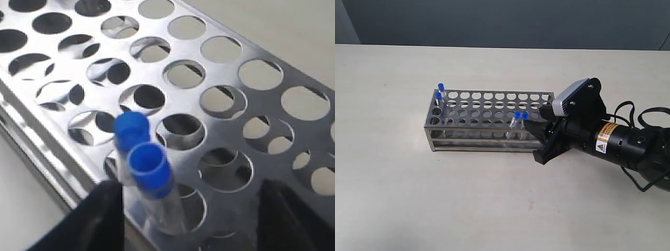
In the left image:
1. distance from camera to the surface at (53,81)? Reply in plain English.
In camera coordinates, the surface at (53,81) has a depth of 20 centimetres.
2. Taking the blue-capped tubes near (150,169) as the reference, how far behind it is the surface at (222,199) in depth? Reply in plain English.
The difference in camera distance, the surface at (222,199) minus the blue-capped tubes near (150,169), is 3 centimetres.
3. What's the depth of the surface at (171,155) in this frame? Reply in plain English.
Judging by eye, the surface at (171,155) is 17 centimetres from the camera.
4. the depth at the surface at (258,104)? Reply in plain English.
The estimated depth of the surface at (258,104) from the camera is 19 centimetres.
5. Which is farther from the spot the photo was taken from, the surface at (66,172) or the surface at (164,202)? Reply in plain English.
Between the surface at (164,202) and the surface at (66,172), the one that lies farther from the camera is the surface at (66,172).
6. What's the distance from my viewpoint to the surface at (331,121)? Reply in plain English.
In this image, the depth of the surface at (331,121) is roughly 18 centimetres.
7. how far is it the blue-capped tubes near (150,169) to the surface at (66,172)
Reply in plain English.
Taking depth into account, the blue-capped tubes near (150,169) and the surface at (66,172) are 9 centimetres apart.
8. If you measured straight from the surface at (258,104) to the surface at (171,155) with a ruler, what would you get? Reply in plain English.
The real-world distance between the surface at (258,104) and the surface at (171,155) is approximately 5 centimetres.
